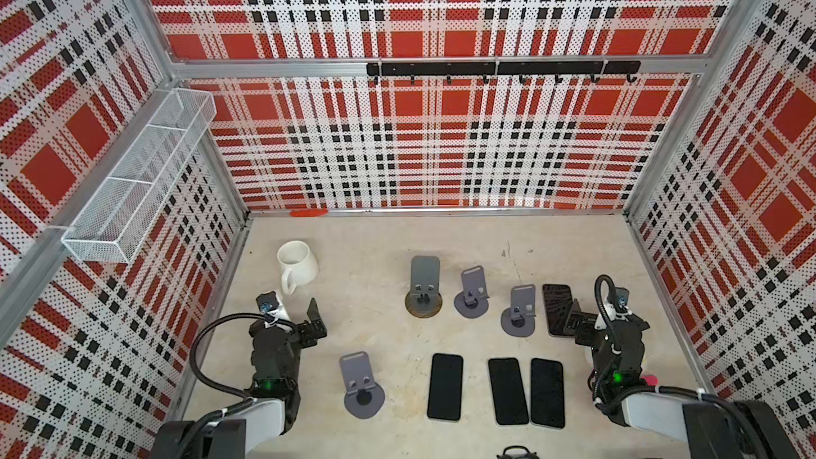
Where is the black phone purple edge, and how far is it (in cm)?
(509, 398), 87.5 cm
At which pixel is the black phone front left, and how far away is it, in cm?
(444, 398), 87.6 cm
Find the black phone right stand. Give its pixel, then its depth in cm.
(547, 387), 88.9 cm
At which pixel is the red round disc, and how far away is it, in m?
(301, 213), 1.298 m
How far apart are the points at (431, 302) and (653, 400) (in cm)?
53.6
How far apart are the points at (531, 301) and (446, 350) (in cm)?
22.4
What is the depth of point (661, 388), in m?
0.61
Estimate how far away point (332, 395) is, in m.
0.88
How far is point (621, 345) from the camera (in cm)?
67.7
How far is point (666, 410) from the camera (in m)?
0.56
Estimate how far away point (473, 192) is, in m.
1.26
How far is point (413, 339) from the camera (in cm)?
97.1
